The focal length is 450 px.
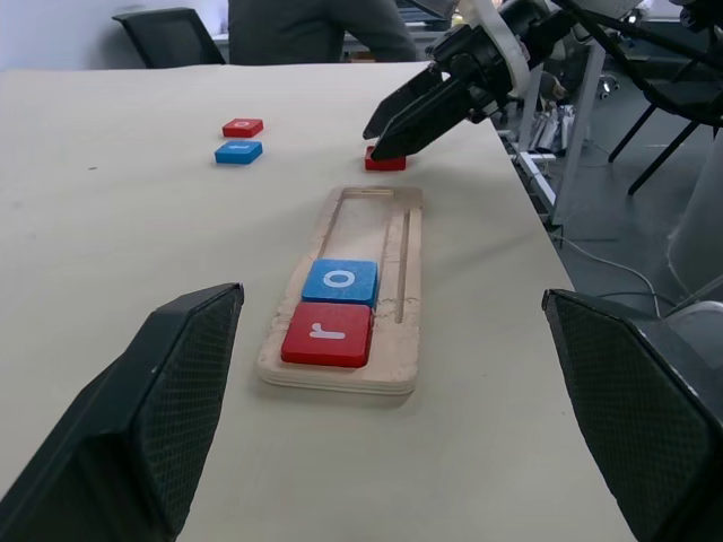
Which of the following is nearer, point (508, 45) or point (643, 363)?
point (643, 363)

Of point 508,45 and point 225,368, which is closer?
point 225,368

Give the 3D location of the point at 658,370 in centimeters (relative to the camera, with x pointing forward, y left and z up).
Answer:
(6.4, -4.3, -1.4)

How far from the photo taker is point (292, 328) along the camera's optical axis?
6.59 inches

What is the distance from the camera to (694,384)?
2.37 inches

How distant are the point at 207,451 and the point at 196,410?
0.039 feet

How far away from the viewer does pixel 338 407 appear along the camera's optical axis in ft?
0.500

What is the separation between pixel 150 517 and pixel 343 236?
0.620ft

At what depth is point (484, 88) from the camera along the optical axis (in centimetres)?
26.8

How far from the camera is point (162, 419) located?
0.062 meters

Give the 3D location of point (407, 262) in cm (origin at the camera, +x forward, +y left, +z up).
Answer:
(21.2, -2.2, 0.6)

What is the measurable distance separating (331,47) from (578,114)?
0.727 meters

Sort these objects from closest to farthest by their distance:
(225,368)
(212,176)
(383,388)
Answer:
1. (225,368)
2. (383,388)
3. (212,176)

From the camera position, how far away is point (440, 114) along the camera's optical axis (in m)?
0.279

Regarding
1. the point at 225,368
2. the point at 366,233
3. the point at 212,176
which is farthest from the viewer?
the point at 212,176

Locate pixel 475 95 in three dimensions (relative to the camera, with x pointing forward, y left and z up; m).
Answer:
(0.270, -0.069, 0.110)

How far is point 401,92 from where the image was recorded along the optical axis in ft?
1.064

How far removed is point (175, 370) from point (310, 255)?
0.156 m

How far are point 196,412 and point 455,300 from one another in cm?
14.3

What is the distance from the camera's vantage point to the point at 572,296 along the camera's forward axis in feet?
0.294

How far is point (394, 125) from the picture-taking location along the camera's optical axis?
0.935 ft

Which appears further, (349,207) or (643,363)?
(349,207)

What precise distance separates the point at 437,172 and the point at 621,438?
260 millimetres
